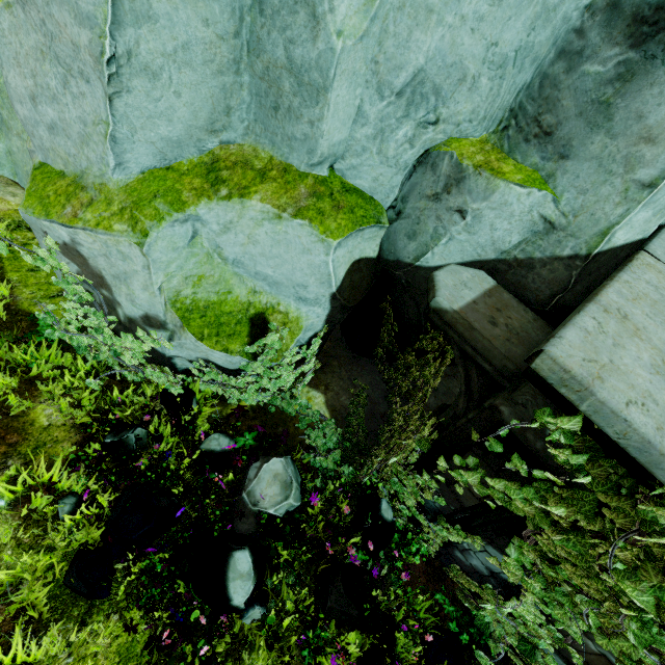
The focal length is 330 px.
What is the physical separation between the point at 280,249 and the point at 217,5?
87.4 inches

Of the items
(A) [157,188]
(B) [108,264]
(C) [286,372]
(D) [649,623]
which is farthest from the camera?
(C) [286,372]

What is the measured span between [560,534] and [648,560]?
571 millimetres

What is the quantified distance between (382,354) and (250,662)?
15.6ft

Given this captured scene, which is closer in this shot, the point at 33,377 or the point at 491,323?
the point at 491,323

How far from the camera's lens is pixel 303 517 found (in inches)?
176

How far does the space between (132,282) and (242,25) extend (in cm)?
293

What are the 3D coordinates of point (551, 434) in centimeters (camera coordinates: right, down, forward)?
(148, 69, 225)

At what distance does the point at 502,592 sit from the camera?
403cm

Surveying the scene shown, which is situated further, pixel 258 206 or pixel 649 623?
pixel 258 206

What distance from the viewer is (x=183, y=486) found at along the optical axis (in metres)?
4.19

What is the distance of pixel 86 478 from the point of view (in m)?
3.83

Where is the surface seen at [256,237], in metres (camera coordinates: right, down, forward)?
(-0.92, -1.14, 4.00)

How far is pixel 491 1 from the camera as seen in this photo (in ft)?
9.42

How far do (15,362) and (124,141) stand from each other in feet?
9.91

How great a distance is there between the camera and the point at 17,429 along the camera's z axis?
388 centimetres

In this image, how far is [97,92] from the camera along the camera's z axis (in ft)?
10.5

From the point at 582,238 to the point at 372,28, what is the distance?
9.52ft

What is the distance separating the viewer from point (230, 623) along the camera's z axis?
143 inches

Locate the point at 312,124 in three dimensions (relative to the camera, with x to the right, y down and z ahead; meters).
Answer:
(-0.22, -2.23, 3.56)

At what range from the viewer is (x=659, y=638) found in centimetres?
220

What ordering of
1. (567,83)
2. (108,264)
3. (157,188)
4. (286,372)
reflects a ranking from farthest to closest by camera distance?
(286,372)
(108,264)
(157,188)
(567,83)

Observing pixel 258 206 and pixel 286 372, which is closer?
pixel 258 206
